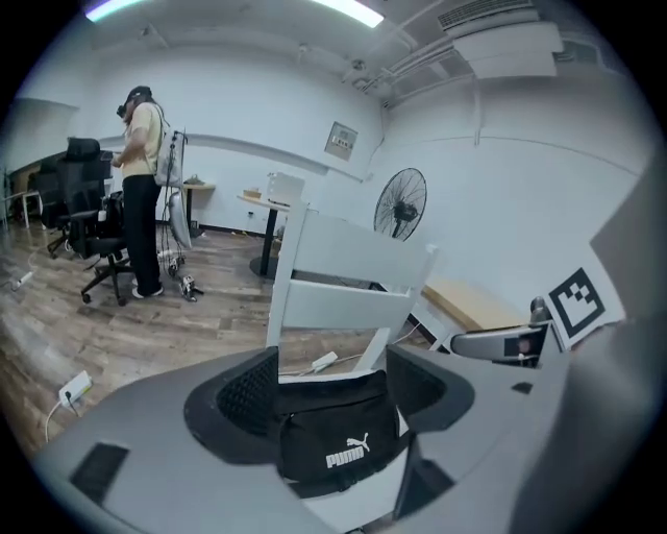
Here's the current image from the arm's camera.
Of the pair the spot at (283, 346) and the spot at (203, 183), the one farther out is the spot at (203, 183).
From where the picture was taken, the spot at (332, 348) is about 1.05 m away.
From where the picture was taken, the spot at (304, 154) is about 2.24 m away.
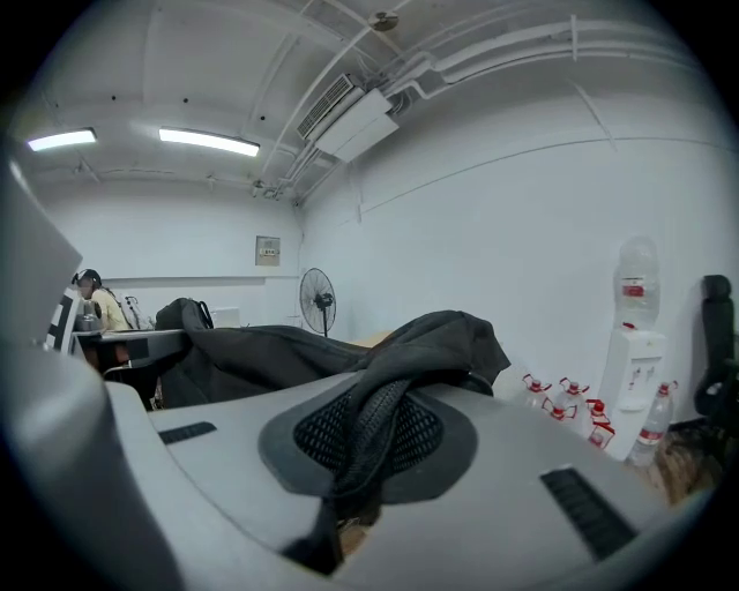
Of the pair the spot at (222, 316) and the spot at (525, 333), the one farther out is the spot at (222, 316).
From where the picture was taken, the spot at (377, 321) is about 2.07 m away.
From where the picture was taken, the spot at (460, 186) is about 1.28 m away.
